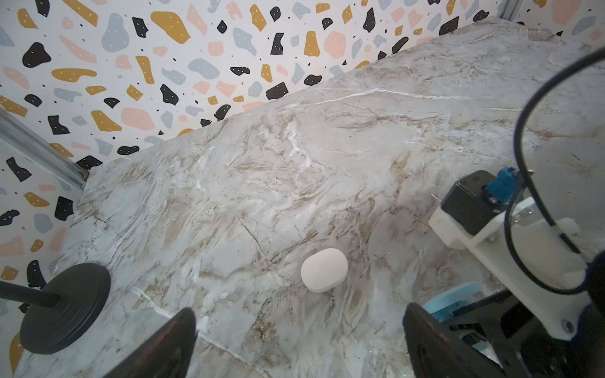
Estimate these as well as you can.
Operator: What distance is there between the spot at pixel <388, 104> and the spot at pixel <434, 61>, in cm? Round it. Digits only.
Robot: 19
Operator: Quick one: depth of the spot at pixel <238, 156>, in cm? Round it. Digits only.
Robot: 44
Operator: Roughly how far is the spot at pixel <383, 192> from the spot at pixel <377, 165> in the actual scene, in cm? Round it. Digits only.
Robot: 5
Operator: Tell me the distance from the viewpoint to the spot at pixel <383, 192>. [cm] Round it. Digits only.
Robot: 33
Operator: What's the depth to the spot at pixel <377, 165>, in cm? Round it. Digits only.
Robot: 36
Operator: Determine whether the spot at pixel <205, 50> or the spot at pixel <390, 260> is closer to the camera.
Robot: spot at pixel <390, 260>
